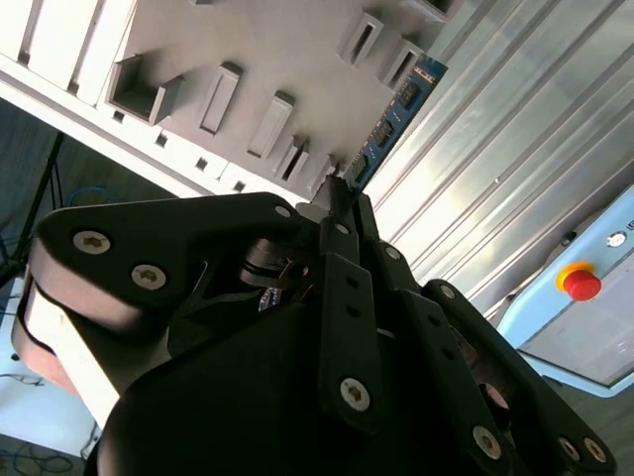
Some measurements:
The true width of the red stop button located at (581, 285) is 30 mm.
From the camera's viewpoint, the farther of the grey fixture plate located at (287, 44) and the red stop button located at (581, 285) is the red stop button.
The distance from the grey fixture plate located at (287, 44) to the red stop button located at (581, 285) is 335 mm.
